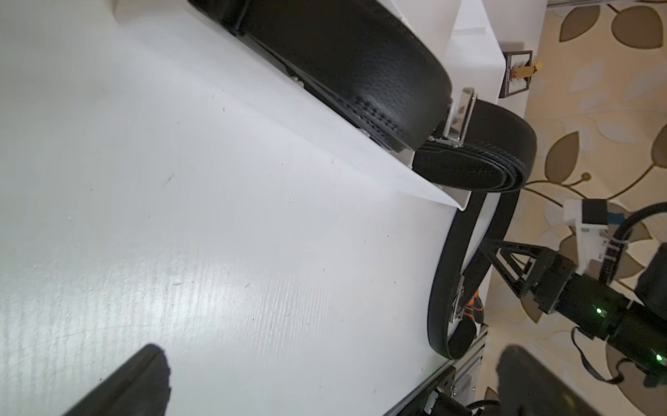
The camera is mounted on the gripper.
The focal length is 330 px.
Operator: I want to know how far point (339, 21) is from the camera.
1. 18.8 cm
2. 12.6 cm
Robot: 2
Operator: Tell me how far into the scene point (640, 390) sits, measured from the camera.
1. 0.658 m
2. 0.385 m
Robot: 1
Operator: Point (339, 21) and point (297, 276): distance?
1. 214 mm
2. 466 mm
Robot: 1
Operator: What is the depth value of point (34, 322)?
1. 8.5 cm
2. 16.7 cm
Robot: 2
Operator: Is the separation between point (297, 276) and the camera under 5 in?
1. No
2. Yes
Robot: 1
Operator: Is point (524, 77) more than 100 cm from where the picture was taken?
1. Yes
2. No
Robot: 2
